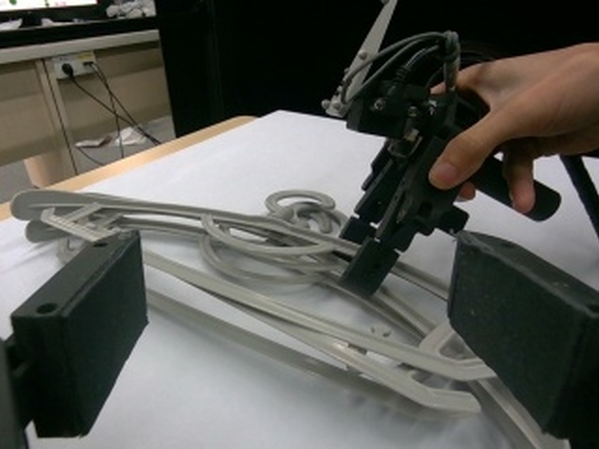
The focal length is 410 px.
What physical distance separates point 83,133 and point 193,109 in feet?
1.62

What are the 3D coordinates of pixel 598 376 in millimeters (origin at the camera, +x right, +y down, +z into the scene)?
(49, 25, 71)

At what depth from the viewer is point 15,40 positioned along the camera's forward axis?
1280 millimetres

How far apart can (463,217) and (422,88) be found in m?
0.09

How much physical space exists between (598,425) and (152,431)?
206mm

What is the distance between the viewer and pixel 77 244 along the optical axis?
0.36 m

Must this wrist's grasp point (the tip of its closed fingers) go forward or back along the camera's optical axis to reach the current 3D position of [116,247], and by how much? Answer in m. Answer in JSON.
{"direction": "back", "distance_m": 0.028}

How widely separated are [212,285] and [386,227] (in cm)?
11.5

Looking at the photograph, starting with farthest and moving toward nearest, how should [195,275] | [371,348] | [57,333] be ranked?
[195,275] > [371,348] > [57,333]

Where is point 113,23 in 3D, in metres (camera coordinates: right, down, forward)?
(-0.713, -0.770, 1.489)

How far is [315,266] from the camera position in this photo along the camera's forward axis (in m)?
0.32

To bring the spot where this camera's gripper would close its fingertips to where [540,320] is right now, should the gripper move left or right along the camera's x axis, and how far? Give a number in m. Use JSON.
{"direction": "right", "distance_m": 0.044}

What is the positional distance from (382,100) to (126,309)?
20.6 cm

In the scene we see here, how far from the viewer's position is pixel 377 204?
0.31 meters

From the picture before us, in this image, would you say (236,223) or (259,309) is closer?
(259,309)

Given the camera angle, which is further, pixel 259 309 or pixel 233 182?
pixel 233 182

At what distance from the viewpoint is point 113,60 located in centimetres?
162.3

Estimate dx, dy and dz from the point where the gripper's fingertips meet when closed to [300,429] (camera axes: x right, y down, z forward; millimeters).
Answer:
(1, 103, 105)

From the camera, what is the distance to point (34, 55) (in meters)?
1.33

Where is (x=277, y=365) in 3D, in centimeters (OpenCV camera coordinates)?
(-1.4, 8.9, 25.5)

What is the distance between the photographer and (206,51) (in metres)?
1.52

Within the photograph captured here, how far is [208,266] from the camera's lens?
342 millimetres

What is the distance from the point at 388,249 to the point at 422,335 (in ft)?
0.20

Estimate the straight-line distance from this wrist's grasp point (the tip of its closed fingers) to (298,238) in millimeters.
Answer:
221

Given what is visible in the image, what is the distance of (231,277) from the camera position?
329 millimetres

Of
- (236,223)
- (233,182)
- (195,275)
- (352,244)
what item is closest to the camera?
(195,275)

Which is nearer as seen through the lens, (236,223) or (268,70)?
(236,223)
